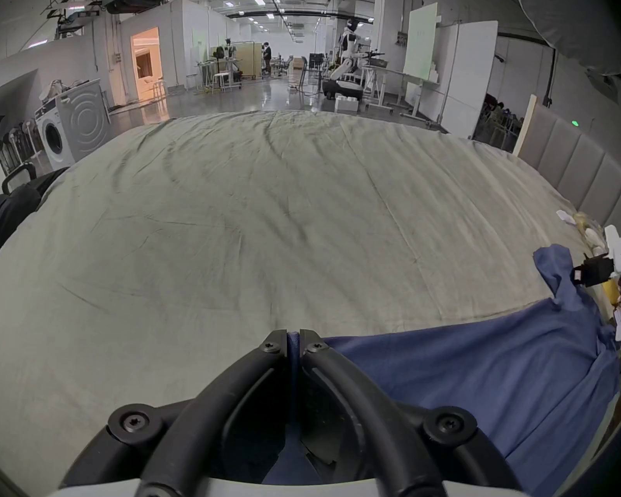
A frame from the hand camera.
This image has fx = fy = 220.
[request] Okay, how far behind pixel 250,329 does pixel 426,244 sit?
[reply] Approximately 9.5 cm.
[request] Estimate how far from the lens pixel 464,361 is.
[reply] Looks like 15.0 cm.
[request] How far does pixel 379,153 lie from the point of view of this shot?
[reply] About 46.6 cm from the camera.
